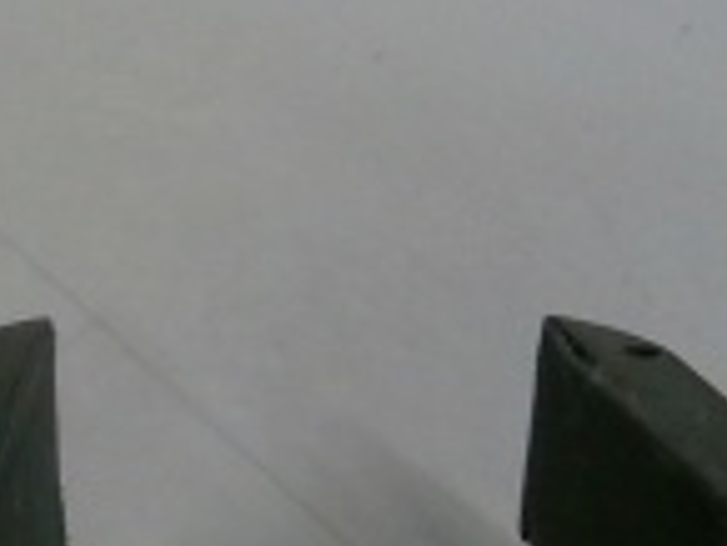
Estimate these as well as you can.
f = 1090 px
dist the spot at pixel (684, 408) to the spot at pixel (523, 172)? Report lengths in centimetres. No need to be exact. roughly 8 cm
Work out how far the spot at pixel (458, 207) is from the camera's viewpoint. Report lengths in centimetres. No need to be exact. roughly 15 cm
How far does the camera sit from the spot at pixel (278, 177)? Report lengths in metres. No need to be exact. roughly 0.15 m
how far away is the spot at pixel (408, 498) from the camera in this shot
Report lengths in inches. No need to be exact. roughly 5 in
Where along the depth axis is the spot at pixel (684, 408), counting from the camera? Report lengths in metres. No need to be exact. roughly 0.08 m
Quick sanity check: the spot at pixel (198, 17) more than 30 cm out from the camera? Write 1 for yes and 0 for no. 0
